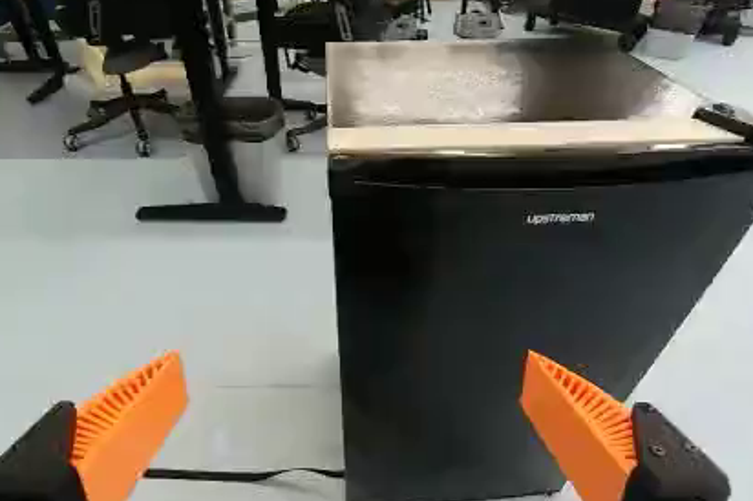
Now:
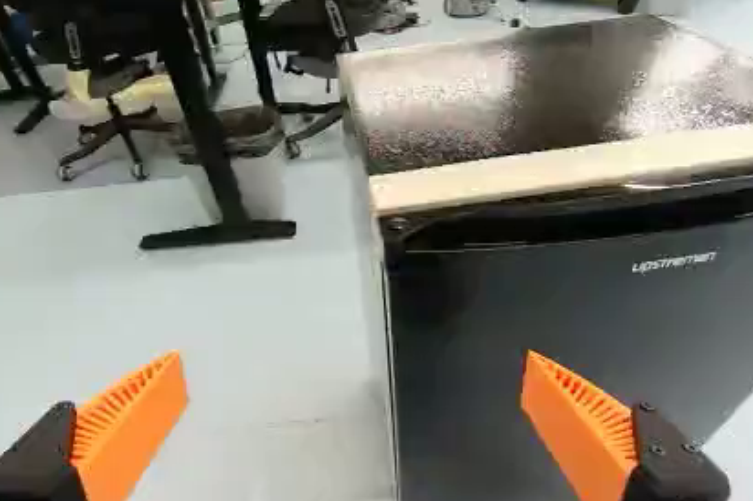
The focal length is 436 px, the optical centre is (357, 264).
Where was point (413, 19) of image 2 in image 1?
[423, 35]
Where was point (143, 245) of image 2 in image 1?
[139, 216]
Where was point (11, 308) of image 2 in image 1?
[7, 260]
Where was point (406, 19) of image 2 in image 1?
[416, 34]
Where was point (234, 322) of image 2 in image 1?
[218, 292]
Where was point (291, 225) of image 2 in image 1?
[282, 211]
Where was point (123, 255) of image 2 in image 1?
[119, 223]
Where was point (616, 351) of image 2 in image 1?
[529, 302]
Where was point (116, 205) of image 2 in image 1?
[117, 177]
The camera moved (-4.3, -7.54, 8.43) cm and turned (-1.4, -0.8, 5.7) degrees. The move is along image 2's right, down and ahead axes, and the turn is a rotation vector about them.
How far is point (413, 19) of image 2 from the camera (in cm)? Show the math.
Match in image 1: (423, 35)
Lens distortion: small
Without the rotation = (423, 35) rotated by (1.4, 0.8, -5.7) degrees = (406, 15)
Parallax in x = 406 - 413 = -7 px, too small to triangulate
Depth ≈ 339.7 cm
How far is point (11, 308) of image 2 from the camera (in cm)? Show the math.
Match in image 1: (7, 260)
Lens distortion: small
Without the rotation = (7, 260) rotated by (1.4, 0.8, -5.7) degrees = (18, 284)
Parallax in y = 284 - 308 = -24 px
Pixels from centre = 284 - 264 = 20 px
Depth = (focal length * move down - pixels from centre * move ahead) / parallax = (436 * (-7.54) - 20 * 8.43) / (-24) = (-3287.44 - 168.6) / (-24) = -3456.04 / (-24) = 144.0 cm
